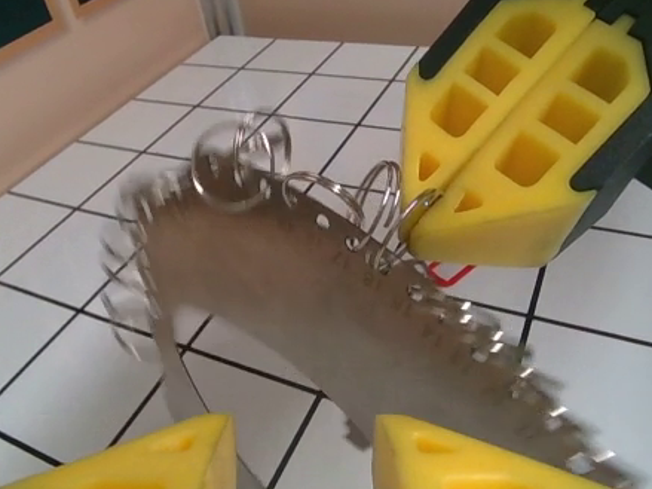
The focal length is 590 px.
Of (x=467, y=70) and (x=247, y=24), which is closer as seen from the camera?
(x=467, y=70)

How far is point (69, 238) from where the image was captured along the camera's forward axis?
50.0cm

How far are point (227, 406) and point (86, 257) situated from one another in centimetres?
20.5

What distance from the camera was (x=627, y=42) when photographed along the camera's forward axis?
128 mm

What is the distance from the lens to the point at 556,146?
128mm

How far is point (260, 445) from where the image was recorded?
331mm

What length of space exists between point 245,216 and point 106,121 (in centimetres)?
58.1

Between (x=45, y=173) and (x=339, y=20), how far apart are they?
44.1cm

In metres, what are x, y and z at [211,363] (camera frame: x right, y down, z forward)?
(-0.074, 0.077, 0.380)

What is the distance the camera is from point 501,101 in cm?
13.3

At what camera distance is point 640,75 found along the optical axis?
126 mm

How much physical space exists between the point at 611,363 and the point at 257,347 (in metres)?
0.212

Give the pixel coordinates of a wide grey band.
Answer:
(314, 299)

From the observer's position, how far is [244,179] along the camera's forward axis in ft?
0.488

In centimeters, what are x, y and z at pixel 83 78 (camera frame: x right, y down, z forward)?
(-28.8, -19.8, 67.6)

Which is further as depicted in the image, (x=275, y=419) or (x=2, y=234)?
(x=2, y=234)

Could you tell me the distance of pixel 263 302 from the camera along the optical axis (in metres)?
0.162

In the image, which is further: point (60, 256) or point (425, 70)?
point (60, 256)
